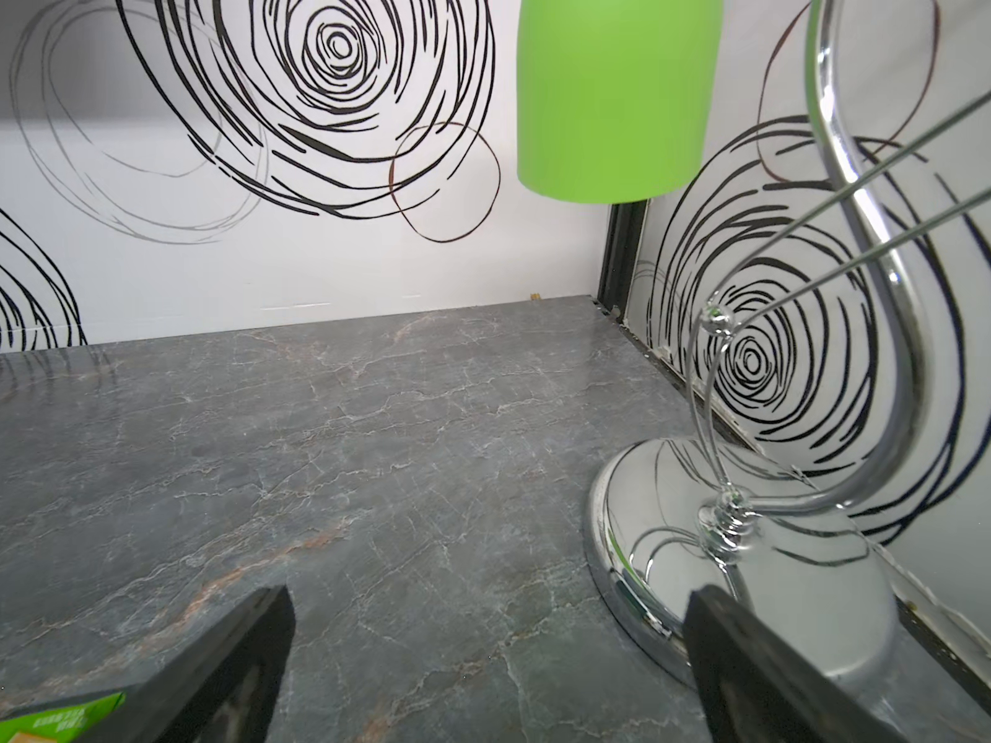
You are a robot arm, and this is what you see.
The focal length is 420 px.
Input: How far apart sideways are the gripper tips and the green cookie packet @ x=81, y=718, and in what direction?
Output: left 16.2 centimetres
Input: From the fingertips, how far forward (along the gripper axis) is the green cookie packet @ x=81, y=718?
Output: 2.5 centimetres
